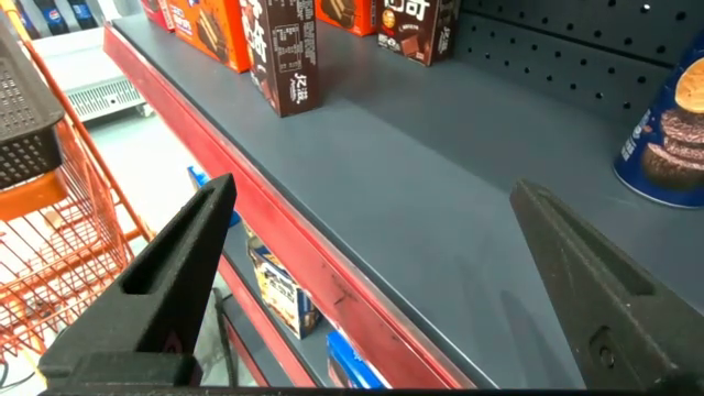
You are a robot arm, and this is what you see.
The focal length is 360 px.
Query: is the grey shelf board located at column 441, row 175 further away than 80 cm from cam
(yes/no)
Result: no
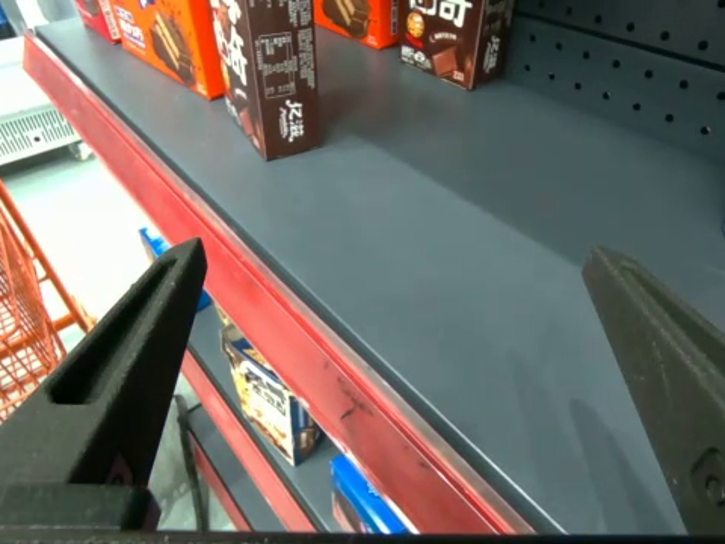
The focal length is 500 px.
Query: is the grey shelf located at column 487, row 227 further away than 20 cm from cam
(yes/no)
Result: yes
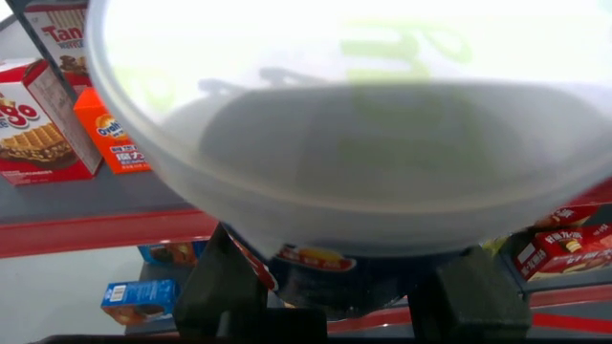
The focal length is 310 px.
Query: is the point at column 151, row 301 further away than 20 cm from cam
(yes/no)
Result: yes
